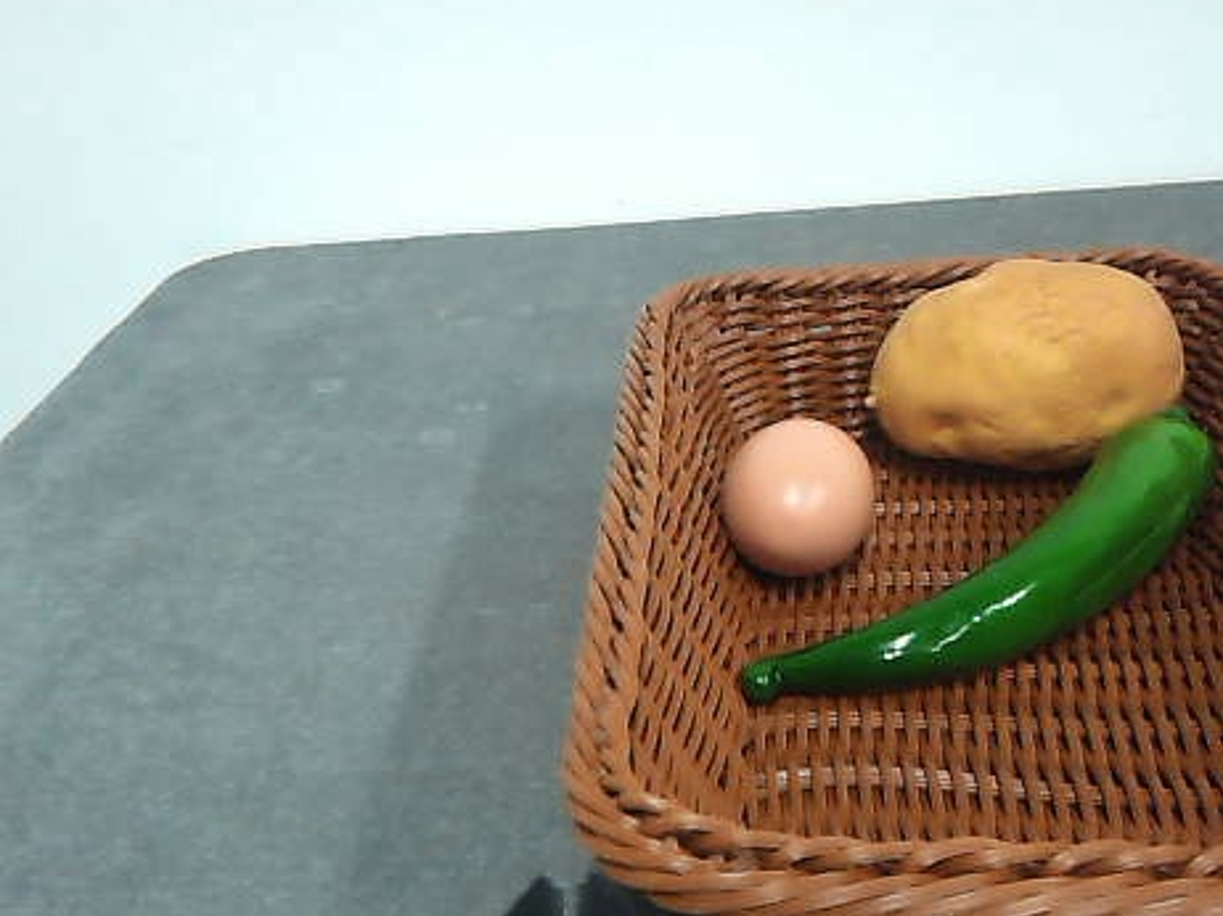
Width of the pale pink egg-like fruit at pixel column 800, row 477 please.
A. 0.042 meters
B. 0.028 meters
Answer: A. 0.042 meters
Planning a pinch grasp on the potato at pixel column 1031, row 358: how wide is it?
A. 0.044 meters
B. 0.031 meters
C. 0.063 meters
Answer: C. 0.063 meters
what is distance of the green pepper at pixel column 1129, row 509 to the camera
A. 0.319 meters
B. 1.360 meters
C. 0.659 meters
Answer: A. 0.319 meters
Farther one, the potato at pixel column 1031, row 358 or the wicker basket at pixel column 1142, row 814?
A. the potato
B. the wicker basket
Answer: A. the potato
Give me the direct distance from the wicker basket at pixel column 1142, row 814 to the pale pink egg-like fruit at pixel column 800, row 477.
A. 0.263 meters
B. 1.212 meters
C. 0.122 meters
D. 0.564 meters
Answer: C. 0.122 meters
